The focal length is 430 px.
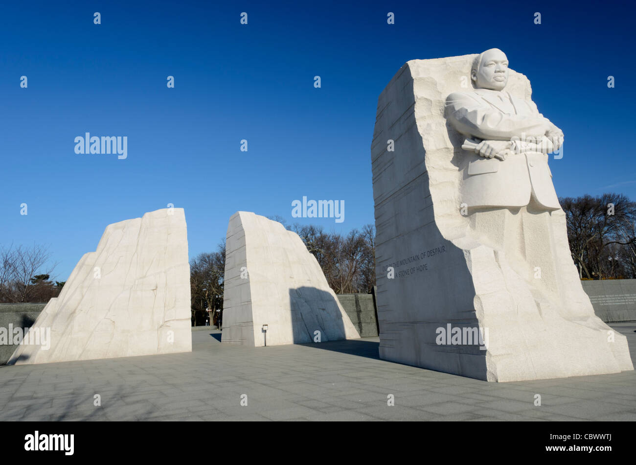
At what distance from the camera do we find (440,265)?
6.28 meters

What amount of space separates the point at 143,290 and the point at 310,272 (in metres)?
6.60

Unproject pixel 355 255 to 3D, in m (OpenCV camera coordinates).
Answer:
(3.49, 2.16, 40.50)

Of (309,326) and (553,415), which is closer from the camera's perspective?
(553,415)

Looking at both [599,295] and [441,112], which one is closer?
[441,112]

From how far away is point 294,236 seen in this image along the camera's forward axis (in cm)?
1833

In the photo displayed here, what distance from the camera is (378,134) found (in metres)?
8.93

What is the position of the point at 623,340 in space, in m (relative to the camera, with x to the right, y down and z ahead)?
(3.98, 1.41, 5.67)

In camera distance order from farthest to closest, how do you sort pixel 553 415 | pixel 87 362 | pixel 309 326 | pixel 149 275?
pixel 309 326 → pixel 149 275 → pixel 87 362 → pixel 553 415

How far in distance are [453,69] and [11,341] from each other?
40.5ft

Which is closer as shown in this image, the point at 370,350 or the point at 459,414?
the point at 459,414

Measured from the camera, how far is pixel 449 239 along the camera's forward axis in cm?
609

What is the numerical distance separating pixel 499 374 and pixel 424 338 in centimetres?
173

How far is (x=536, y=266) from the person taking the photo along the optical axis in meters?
6.33

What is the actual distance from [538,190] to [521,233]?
0.65 m

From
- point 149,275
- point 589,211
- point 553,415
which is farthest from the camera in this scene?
point 589,211

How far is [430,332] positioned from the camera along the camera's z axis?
6586 mm

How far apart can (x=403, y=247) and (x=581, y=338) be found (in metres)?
2.98

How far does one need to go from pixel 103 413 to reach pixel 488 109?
243 inches

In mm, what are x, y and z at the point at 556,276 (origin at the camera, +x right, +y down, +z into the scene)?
(3439, 630, 6258)

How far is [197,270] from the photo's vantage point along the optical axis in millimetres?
46625

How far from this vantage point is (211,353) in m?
11.7

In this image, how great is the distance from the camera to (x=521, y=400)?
4043mm
